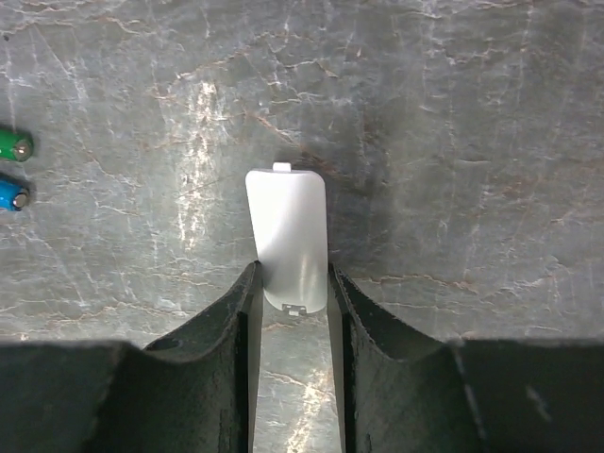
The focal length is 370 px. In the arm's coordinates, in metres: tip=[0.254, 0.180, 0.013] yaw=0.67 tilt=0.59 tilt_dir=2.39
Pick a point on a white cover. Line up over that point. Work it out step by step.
White cover: pixel (288, 226)
Where the gripper would land: (294, 272)
Gap right in the picture: about 0.000 m
Gap up in the picture: about 0.022 m
Picture right, in the arm's axes = (cos(yaw), sin(yaw)) = (cos(0.67), sin(0.67)) = (0.784, 0.621)
Picture up, in the arm's axes = (-sin(yaw), cos(yaw)) = (-0.621, 0.784)
Move = gap right * picture right + gap up * picture up = 0.000 * (0.784, 0.621) + 0.022 * (-0.621, 0.784) = (-0.014, 0.017) m
Goal = tip + move = (0.254, 0.180) + (-0.014, 0.017) = (0.240, 0.197) m
Length of the move = sqrt((-0.014)^2 + 0.017^2) = 0.022 m
Lined up already (within 0.02 m)? 0.022 >= 0.02, so no
